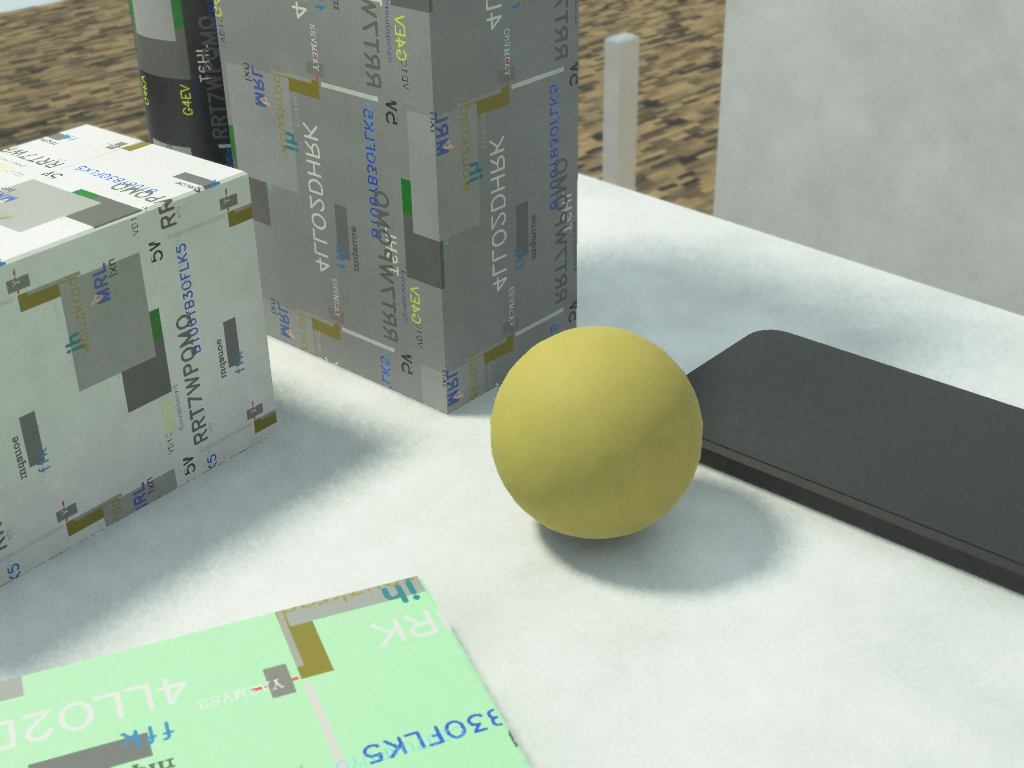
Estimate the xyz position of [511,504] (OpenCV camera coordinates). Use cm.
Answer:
(0.0, 3.3, 36.6)

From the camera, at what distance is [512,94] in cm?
38.5

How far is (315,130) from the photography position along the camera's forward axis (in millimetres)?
399

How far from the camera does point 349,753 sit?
0.267m

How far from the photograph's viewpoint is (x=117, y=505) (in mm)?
359

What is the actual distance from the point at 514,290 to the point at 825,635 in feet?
0.492

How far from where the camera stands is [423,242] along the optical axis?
0.386m

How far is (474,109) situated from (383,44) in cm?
3.0

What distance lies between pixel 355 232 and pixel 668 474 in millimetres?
133

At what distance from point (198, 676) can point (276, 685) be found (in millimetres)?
17

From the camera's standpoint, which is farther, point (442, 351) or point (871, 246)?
point (871, 246)

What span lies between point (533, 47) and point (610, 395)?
0.119 metres

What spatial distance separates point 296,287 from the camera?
17.14 inches

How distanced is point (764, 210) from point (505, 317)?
52.9 centimetres

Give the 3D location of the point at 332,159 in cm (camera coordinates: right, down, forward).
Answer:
(-5.3, -6.6, 39.9)

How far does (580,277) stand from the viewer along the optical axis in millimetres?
495

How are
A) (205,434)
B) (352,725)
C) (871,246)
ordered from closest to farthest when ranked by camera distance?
(352,725), (205,434), (871,246)

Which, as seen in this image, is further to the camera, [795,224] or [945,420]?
[795,224]

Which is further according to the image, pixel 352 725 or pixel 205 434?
pixel 205 434

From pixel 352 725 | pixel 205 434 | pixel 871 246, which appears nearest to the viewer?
pixel 352 725

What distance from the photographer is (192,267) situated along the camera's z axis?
0.356 metres

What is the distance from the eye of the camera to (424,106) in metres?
0.364

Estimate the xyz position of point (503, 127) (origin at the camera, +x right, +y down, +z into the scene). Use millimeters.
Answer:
(-2, -73, 386)
